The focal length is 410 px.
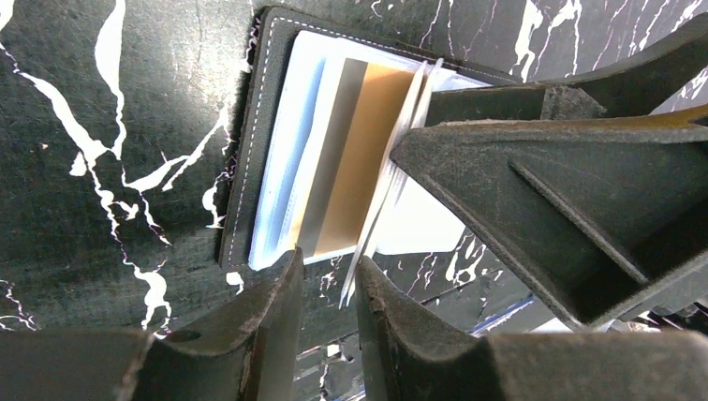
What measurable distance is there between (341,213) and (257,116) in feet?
0.20

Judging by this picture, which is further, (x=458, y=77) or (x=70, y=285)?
(x=458, y=77)

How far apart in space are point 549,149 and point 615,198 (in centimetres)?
2.4

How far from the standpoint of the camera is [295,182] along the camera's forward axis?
163 millimetres

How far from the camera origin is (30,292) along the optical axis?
12.9cm

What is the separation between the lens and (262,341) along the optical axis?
0.230ft

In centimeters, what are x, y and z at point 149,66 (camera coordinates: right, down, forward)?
(-6.2, -4.0, 12.0)

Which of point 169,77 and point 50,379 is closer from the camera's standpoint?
point 50,379

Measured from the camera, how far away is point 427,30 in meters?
0.18

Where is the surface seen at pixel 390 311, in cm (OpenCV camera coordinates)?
(0.8, 2.4, 8.8)

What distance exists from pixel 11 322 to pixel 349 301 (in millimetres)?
158

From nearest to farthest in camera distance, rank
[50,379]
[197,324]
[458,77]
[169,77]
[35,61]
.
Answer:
[50,379]
[197,324]
[35,61]
[169,77]
[458,77]

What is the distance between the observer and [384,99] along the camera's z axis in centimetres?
17.0

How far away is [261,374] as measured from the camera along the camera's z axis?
0.226ft

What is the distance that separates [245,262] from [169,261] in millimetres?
32

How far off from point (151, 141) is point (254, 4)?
0.06m

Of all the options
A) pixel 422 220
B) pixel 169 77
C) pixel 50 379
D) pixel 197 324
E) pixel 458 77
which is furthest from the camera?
pixel 422 220

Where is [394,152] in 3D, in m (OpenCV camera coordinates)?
(0.013, -0.016, 0.133)

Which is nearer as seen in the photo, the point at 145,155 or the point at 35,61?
the point at 35,61

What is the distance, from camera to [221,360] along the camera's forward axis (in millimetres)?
45

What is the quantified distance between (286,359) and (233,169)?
0.08 metres

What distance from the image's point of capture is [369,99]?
166 millimetres

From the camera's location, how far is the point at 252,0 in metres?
0.13
